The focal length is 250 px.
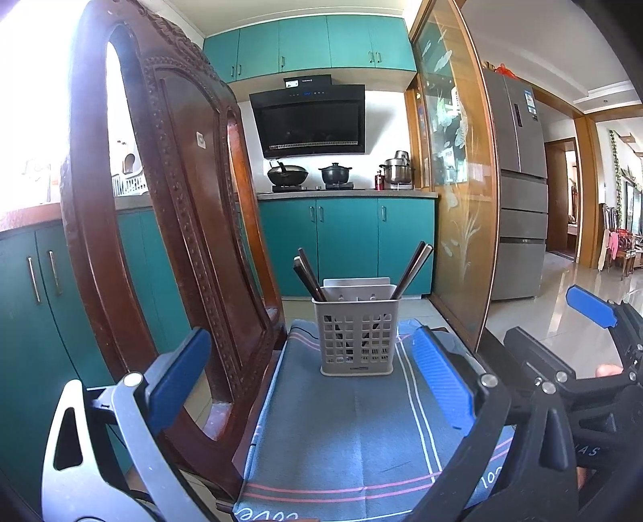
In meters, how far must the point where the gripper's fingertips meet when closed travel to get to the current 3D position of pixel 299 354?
0.34

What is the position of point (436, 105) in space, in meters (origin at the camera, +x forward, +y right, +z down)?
(1.286, 0.846, -1.033)

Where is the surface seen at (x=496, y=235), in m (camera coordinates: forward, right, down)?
(0.832, 0.786, -0.096)

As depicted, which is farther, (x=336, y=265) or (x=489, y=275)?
(x=336, y=265)

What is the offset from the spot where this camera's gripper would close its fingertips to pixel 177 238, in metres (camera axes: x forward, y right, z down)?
(0.073, -0.124, -0.052)

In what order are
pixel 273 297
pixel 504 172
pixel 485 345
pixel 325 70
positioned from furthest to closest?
pixel 325 70, pixel 504 172, pixel 485 345, pixel 273 297

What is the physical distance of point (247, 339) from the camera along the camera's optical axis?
31.4 cm

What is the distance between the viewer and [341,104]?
1.60 metres

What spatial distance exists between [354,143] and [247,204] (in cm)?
172.3

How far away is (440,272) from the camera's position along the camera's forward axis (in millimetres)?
1514

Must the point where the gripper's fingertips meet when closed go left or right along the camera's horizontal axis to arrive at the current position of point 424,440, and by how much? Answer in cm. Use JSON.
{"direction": "right", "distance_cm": 14.7}

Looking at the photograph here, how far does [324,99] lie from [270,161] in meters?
0.72

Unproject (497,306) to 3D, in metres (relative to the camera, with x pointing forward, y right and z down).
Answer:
(1.377, 1.331, 0.354)

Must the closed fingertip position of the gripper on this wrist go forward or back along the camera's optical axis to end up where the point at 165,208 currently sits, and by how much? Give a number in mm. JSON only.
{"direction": "forward", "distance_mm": 63}

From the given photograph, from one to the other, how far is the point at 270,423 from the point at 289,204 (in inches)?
57.42

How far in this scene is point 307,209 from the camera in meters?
1.61

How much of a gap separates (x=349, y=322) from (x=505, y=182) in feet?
5.41

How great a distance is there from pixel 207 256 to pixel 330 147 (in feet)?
6.28

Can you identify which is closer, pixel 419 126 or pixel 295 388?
pixel 295 388

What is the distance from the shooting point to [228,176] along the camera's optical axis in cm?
33.4

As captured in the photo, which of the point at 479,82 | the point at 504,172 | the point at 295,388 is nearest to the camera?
the point at 295,388

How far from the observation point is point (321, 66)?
1434 mm

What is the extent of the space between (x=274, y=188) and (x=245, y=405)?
1.72 m

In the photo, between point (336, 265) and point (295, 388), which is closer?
point (295, 388)

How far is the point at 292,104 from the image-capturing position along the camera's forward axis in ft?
5.34

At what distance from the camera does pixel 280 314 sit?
1.601 feet

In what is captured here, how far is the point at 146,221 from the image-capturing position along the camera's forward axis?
2.116 ft
